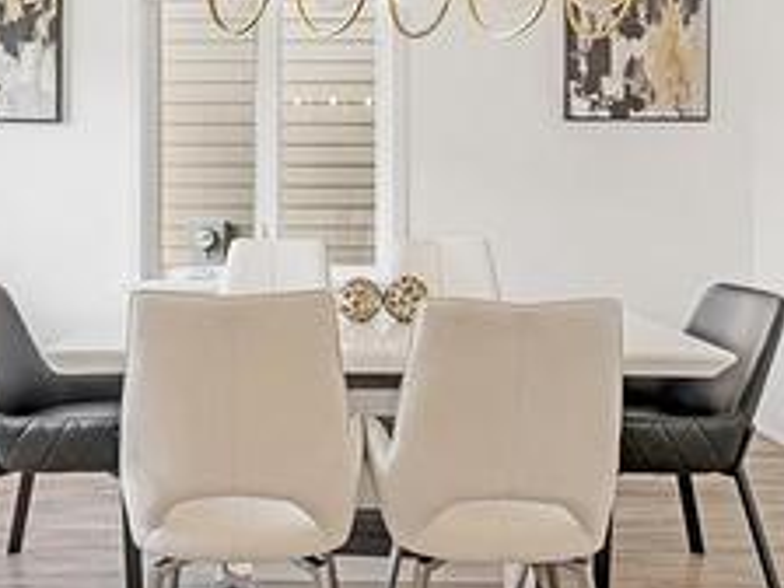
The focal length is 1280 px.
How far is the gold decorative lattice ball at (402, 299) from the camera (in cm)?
350.8
